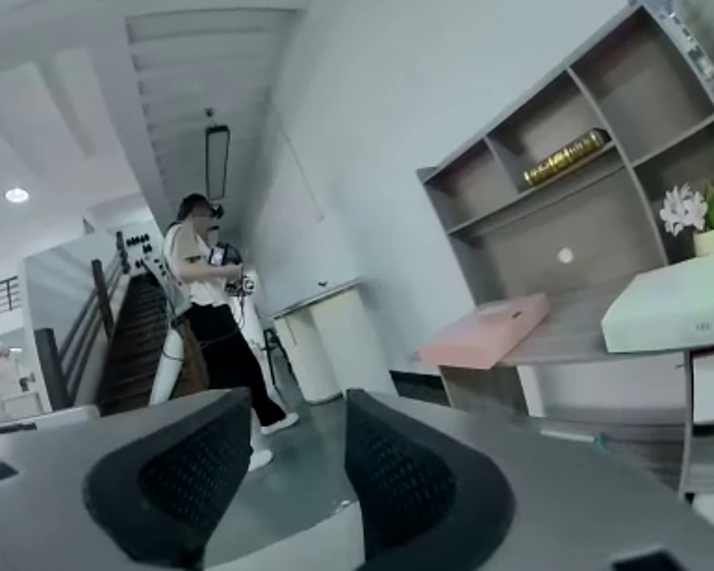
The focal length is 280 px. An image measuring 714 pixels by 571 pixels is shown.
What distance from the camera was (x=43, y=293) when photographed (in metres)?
1.806

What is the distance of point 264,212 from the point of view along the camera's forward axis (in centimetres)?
329.7

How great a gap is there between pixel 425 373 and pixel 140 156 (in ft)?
9.343

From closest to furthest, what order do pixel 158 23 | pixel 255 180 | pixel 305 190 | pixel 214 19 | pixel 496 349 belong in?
pixel 496 349 → pixel 158 23 → pixel 214 19 → pixel 305 190 → pixel 255 180

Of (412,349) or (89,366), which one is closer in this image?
(412,349)

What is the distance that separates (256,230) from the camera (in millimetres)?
3862

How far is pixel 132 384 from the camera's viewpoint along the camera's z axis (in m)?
2.657

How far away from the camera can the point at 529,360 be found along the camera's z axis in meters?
0.570

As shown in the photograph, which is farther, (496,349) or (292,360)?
(292,360)

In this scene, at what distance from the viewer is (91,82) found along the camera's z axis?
4.208ft

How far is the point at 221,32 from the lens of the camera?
4.272ft

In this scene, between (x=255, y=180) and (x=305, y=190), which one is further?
(x=255, y=180)

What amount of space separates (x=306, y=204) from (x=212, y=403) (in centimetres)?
230.7

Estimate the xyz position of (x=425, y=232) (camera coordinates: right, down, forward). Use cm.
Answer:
(32.8, -24.4, 132.3)

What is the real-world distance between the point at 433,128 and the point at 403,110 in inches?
7.48

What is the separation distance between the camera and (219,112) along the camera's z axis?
2.037 meters

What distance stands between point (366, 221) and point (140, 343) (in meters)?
3.817

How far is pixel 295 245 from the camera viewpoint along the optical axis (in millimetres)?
2743

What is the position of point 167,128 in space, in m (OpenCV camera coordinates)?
(-1.640, -1.395, 1.879)

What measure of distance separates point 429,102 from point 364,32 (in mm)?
551

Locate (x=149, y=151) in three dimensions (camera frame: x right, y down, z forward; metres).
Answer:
(-1.812, -1.190, 1.868)

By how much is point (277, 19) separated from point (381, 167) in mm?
1419

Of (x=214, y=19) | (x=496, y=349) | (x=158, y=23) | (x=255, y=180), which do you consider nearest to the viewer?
(x=496, y=349)
